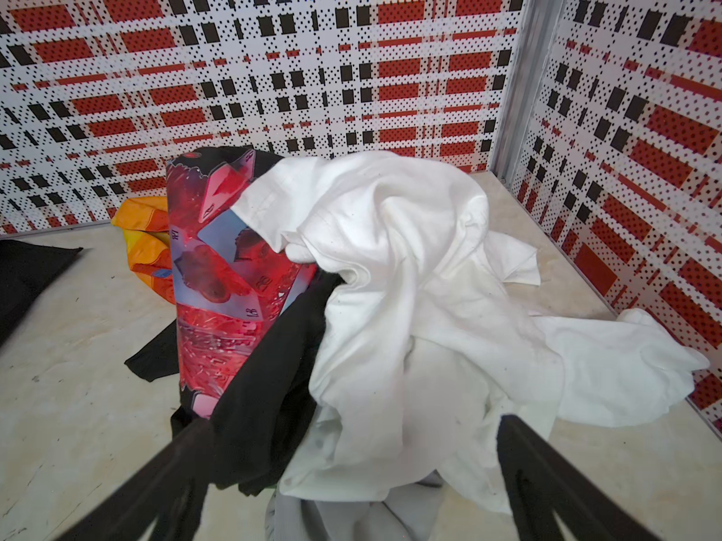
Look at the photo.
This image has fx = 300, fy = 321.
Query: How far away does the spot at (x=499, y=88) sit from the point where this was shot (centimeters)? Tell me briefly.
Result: That's 51.2 centimeters.
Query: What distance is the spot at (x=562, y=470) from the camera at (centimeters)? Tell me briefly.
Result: Somewhere near 7.1 centimeters.
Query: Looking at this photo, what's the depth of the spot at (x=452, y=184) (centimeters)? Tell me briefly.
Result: The camera is 24.0 centimeters from the spot at (x=452, y=184).
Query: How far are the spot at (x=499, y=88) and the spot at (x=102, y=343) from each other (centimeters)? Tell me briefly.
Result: That's roughly 68.3 centimeters.
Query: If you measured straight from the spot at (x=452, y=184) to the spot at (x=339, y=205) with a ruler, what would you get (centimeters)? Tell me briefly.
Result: Looks like 10.6 centimeters.
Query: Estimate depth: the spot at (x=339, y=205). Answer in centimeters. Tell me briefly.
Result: Depth: 18.4 centimeters.
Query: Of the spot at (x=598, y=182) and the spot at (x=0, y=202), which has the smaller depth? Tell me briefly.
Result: The spot at (x=598, y=182).
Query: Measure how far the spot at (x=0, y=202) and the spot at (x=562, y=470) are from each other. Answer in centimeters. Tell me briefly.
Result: The distance is about 85.2 centimeters.
